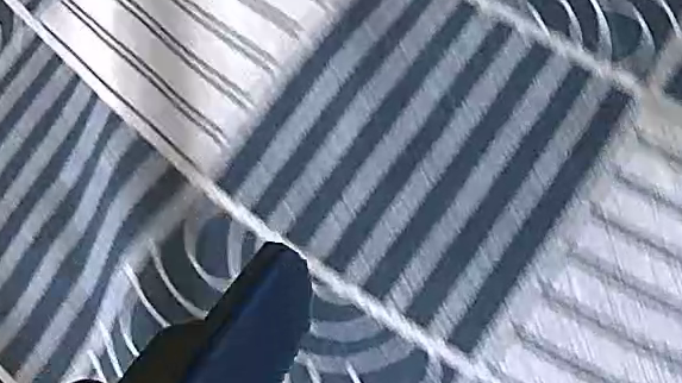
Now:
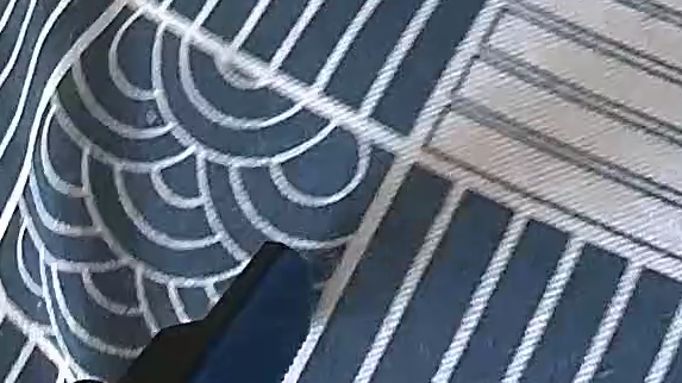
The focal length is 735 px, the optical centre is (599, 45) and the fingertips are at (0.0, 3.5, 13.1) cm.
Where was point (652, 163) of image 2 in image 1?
out of view
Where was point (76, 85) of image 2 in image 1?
[154, 263]
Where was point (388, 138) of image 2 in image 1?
[456, 358]
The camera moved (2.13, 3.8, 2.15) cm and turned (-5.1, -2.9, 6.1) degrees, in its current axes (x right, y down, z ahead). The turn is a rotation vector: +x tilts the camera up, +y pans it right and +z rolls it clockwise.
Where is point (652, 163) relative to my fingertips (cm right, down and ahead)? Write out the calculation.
Same point in image 1: out of view, so can't triangulate
Estimated depth ≈ 12.6 cm
Right of the camera = (x - centre x) · depth / focal length = (652 - 599) · 12.6 / 735 = 0.9 cm
Down from the camera = (y - centre y) · depth / focal length = (163 - 45) · 12.6 / 735 = 2.0 cm
Offset = (right, down, depth) - fingertips = (0.9, 2.0, 12.6) - (0.0, 3.5, 13.1) = (0.9, -1.5, -0.5) cm
Between the fingers? maybe
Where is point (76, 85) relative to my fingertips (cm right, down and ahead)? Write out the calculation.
Same point in image 1: (154, 263)
Lens distortion: too large to triangulate
Estimated depth ≈ 12.5 cm
Right of the camera ≈ -10.9 cm
Down from the camera ≈ 0.8 cm
Offset = (right, down, depth) - fingertips = (-10.9, 0.8, 12.5) - (0.0, 3.5, 13.1) = (-10.9, -2.7, -0.6) cm
Between the fingers? no
